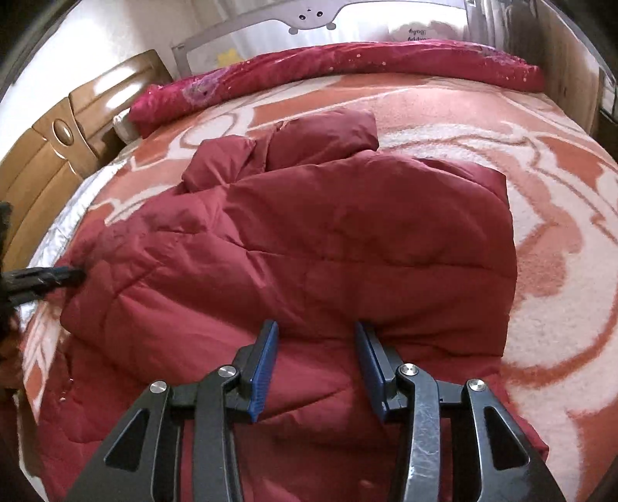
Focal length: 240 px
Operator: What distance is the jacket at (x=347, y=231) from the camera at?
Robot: 11.9cm
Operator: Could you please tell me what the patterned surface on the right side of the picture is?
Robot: It is a blanket with a swirling orange and cream pattern.
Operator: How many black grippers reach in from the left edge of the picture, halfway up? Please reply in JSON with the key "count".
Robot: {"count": 1}
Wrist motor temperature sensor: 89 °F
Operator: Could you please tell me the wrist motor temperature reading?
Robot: 89 °F
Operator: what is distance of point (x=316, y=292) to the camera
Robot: 11.8cm
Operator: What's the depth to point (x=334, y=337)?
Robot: 11.4cm
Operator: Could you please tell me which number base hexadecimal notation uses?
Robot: Base 16
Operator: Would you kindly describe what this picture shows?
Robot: A puffy red garment lies on a bed with a patterned cover, with dark robot gripper fingers in front of it and another gripper at the left.
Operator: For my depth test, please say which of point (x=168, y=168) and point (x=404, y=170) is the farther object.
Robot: point (x=168, y=168)
